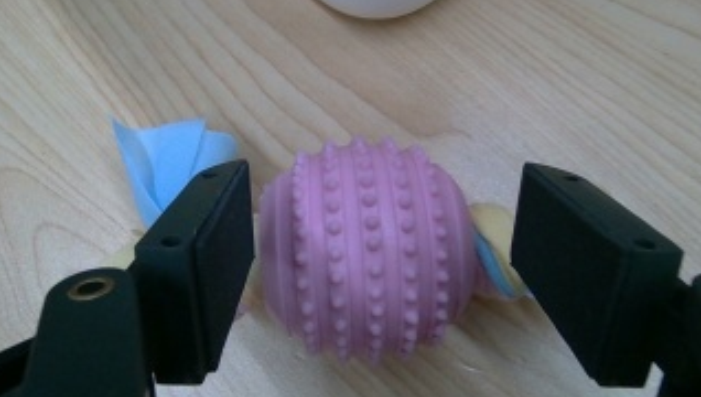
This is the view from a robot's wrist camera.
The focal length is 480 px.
Input: Estimate the distance between the camera and the point at (512, 290). Measure in mm. Answer in JSON.
Output: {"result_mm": 105}
Input: So is the point at (159, 318) further from the camera than 40 mm, would you say? Answer in JSON.
Output: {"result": true}
Input: Please verify whether the lens is less than 70 mm from the point at (534, 155). Answer in JSON.
Output: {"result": false}
Input: How much more distant from the viewpoint is the point at (84, 25) than the point at (437, 267) (mm)? Answer in JSON.
Output: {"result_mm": 100}
Input: Is the point at (93, 170) at less than 90 mm from the camera? Answer in JSON.
Output: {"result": false}
Input: How much distance separates the camera from the point at (104, 67) (mm)? Answer in JSON.
Output: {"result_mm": 183}
